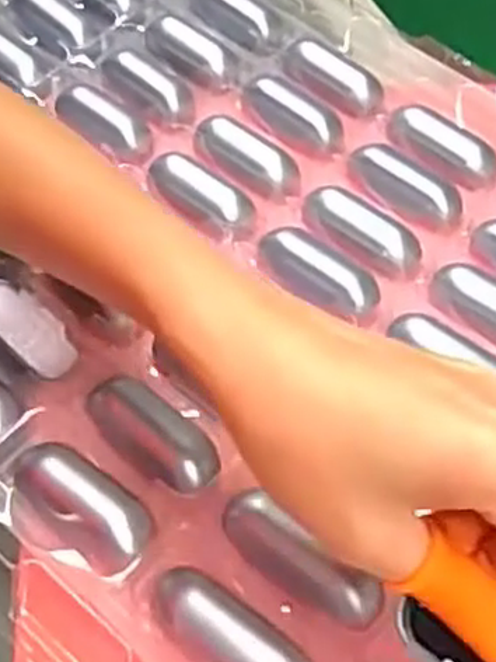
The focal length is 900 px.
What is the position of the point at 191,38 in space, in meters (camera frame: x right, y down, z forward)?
(-0.030, -0.160, 0.478)

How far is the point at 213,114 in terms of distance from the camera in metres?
0.464

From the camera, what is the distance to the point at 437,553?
10.60 inches

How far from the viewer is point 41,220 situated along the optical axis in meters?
0.310

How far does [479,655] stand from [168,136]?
27.2cm

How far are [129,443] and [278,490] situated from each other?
10.9 cm

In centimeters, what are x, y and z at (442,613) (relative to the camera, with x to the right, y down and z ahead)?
(5.1, 7.5, 27.3)

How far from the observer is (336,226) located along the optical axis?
0.431 metres

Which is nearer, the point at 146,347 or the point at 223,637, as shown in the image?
the point at 223,637

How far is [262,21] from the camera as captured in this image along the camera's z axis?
0.487 m

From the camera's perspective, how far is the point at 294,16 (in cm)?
49.5

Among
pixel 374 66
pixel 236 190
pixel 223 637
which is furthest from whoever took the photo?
pixel 374 66

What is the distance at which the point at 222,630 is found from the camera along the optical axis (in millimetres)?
314

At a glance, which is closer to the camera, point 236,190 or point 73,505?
point 73,505

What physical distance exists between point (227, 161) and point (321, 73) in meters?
0.084

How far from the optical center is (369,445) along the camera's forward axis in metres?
0.250

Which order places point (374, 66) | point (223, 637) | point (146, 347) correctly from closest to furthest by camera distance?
point (223, 637) < point (146, 347) < point (374, 66)

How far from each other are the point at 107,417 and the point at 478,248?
0.633 feet

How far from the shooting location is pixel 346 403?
25.2cm

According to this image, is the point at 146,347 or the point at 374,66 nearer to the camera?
the point at 146,347

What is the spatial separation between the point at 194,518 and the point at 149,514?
16 millimetres

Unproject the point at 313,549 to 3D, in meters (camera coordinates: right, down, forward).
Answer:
(0.021, 0.073, 0.337)

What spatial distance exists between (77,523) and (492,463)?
0.154m
